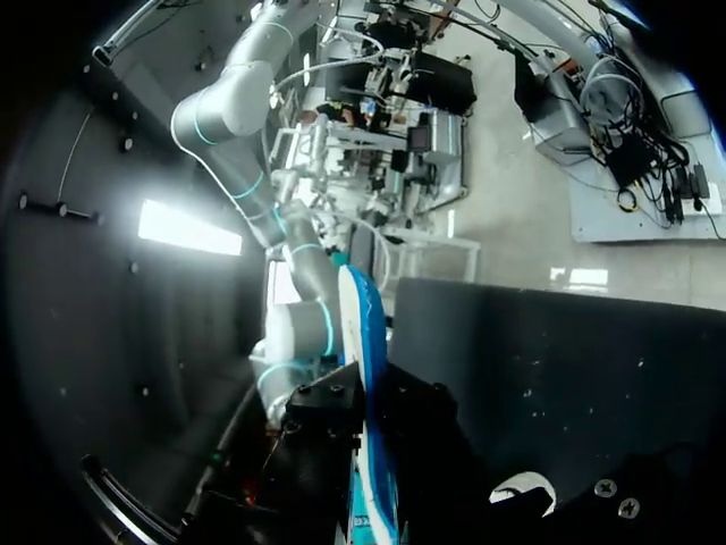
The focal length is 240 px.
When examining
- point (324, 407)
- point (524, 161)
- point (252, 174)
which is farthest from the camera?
point (524, 161)

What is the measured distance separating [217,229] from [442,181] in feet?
8.088

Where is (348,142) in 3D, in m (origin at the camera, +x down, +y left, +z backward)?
(-1.258, 0.195, -1.953)

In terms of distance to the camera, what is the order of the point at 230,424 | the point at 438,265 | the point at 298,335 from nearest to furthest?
the point at 298,335 < the point at 438,265 < the point at 230,424

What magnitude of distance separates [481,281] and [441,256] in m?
0.595

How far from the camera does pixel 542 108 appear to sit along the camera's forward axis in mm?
516

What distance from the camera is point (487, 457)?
0.231 m

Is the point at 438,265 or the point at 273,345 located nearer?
the point at 273,345

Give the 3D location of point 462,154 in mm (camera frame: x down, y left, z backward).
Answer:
(-986, -733, -1626)

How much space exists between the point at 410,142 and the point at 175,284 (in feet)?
10.927

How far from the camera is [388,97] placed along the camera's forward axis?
5.404 ft

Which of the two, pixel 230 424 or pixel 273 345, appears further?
pixel 230 424

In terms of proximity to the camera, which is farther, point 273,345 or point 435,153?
point 435,153

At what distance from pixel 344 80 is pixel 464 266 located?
5.912ft

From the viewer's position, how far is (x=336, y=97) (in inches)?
66.40

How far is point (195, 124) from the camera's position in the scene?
250mm

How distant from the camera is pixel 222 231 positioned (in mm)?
2516

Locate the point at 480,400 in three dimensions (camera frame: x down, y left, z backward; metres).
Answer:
(0.172, -0.157, -0.284)

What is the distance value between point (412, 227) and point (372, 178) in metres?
1.476

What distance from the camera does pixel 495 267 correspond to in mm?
1297

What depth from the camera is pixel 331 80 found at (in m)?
1.480

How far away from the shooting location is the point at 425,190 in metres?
2.234

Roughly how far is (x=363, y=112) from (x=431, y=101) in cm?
70.4
